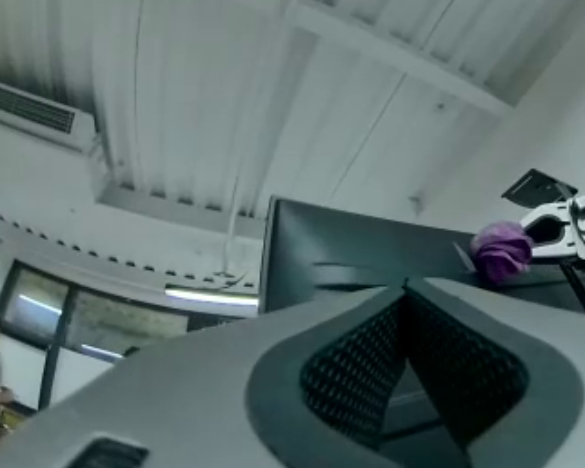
Between the point at <306, 249> and the point at <257, 178>, which is nearer the lens? Answer: point at <306, 249>
Between the point at <547, 129> and the point at <148, 131>, which is nearer the lens? Answer: point at <547, 129>
Between the point at <327, 126> and the point at <275, 209>, which is nearer the lens? Answer: point at <275, 209>
Less than 70 inches between the lens and the point at <233, 31>? Answer: Yes.
What's the 3D distance the point at <547, 129> to the point at <148, 131>? Report lengths in inches. Number only. Answer: 91.5
Please give distance of the point at <257, 178> from the point at <327, 126>. Report lengths in inches. Number only. Answer: 25.9
